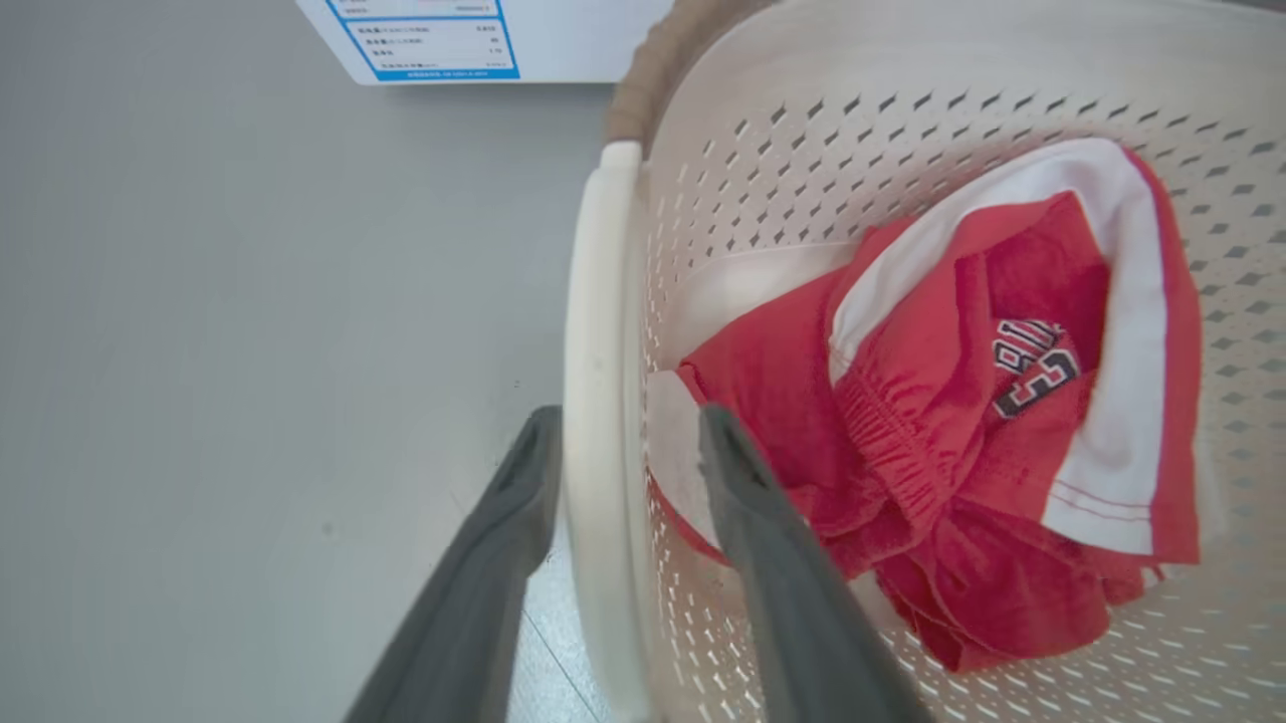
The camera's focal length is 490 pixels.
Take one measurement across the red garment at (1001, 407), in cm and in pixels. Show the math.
Actual span ≈ 16.9 cm
Endpoints: (884, 226), (1127, 602)
Span in pixels = √((1127 - 884)² + (602 - 226)²) = 448 px
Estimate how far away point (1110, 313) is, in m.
0.166
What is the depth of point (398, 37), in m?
0.204
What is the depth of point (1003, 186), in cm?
16.3
